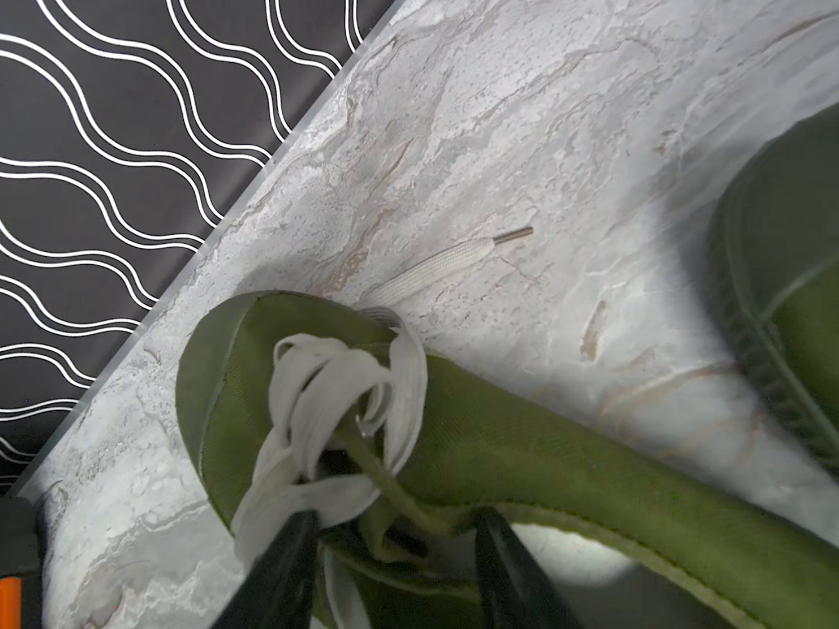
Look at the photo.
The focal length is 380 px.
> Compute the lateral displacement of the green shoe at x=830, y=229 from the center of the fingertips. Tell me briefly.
10.8 cm right or so.
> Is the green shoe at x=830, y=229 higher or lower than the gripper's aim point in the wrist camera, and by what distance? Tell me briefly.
I'd say 6.4 cm up.
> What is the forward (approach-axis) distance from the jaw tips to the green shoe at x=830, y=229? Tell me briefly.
Approx. 3.2 cm.
